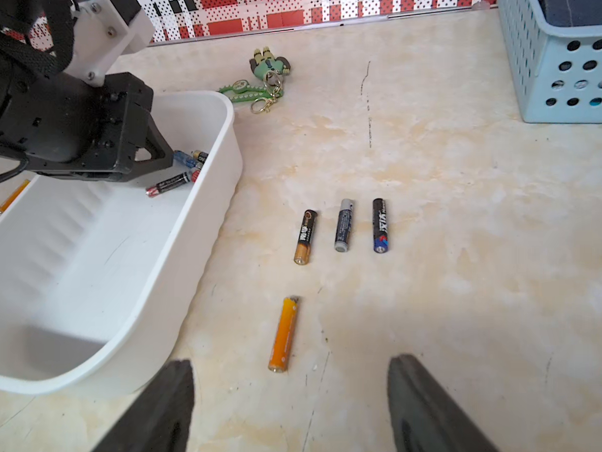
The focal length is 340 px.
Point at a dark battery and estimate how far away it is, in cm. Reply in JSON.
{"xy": [379, 218], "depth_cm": 26.1}
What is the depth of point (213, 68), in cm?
49.9
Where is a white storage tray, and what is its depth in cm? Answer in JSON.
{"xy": [61, 303], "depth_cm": 28.3}
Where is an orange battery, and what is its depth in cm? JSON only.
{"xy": [288, 318], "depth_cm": 22.8}
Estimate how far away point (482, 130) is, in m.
0.308
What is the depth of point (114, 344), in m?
0.177
